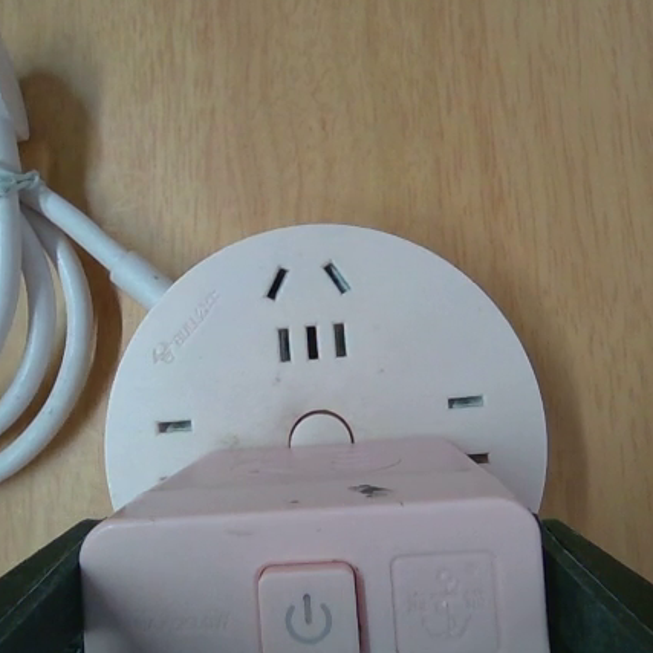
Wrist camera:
Suppose both were swapped for identical balls at the same spots. Which ball would appear larger, the power button @ column 308, row 600 or the socket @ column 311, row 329?
Answer: the power button
Is it false that the socket is closer to the camera than the power button @ column 308, row 600?
Answer: yes
Viewed upside down, would the power button @ column 308, row 600 look higher in the photo than the socket?
Answer: yes
